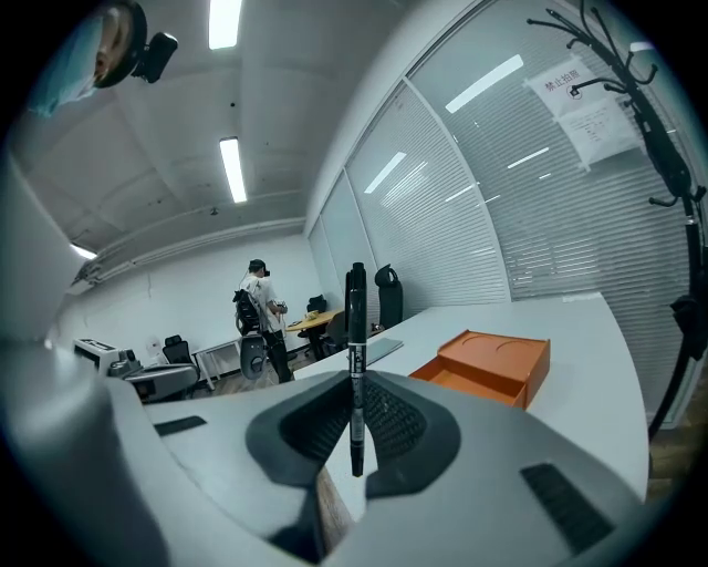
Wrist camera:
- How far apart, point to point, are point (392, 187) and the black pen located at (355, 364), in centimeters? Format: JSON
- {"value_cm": 143.4}
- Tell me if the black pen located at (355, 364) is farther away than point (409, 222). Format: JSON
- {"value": false}
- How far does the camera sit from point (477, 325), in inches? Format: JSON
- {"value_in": 24.5}
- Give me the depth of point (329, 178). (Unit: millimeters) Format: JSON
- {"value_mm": 2031}
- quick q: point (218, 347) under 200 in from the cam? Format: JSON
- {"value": true}
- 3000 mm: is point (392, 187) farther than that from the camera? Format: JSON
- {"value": false}
